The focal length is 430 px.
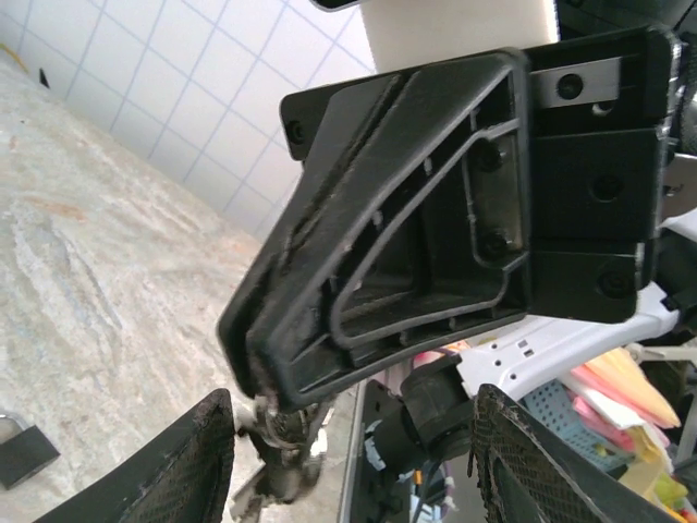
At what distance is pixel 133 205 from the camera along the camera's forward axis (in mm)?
532

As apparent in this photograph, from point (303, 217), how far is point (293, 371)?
0.03 meters

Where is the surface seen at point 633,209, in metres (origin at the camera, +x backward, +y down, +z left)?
(-0.099, -0.013, -0.067)

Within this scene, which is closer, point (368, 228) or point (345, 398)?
point (368, 228)

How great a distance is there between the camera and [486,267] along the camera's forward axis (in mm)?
102

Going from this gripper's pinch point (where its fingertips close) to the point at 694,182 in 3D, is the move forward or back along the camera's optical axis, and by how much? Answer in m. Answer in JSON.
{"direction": "forward", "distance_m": 0.099}

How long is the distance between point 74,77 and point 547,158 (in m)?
0.77

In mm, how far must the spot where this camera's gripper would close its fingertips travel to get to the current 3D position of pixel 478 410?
27

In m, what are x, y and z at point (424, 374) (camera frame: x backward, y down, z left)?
(-0.437, 0.113, -0.079)

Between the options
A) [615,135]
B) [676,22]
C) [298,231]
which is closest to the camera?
[298,231]

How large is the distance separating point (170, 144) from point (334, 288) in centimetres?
70.1

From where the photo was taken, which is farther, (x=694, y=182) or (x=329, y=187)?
(x=694, y=182)

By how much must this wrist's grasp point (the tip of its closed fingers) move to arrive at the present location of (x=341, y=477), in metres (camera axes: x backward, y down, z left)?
(-0.345, 0.189, 0.008)

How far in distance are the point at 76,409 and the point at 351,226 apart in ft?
1.17

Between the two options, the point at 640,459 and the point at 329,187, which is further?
the point at 640,459

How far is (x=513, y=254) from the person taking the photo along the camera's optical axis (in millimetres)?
104

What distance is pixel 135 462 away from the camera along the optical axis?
0.207ft

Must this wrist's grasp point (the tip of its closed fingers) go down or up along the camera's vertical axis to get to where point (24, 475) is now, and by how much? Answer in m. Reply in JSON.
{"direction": "down", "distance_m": 0.106}

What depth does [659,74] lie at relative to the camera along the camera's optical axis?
0.09m

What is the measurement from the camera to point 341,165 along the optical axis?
0.08 metres

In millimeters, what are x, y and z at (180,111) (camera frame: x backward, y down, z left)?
(-655, -234, 258)

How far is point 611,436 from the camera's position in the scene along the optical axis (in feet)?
2.34

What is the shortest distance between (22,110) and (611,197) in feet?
2.15

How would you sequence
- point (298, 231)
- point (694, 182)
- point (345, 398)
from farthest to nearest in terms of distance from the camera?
point (345, 398) → point (694, 182) → point (298, 231)

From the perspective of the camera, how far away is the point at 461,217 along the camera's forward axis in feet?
0.33

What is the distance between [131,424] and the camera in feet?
1.14

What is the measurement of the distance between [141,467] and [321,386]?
29 millimetres
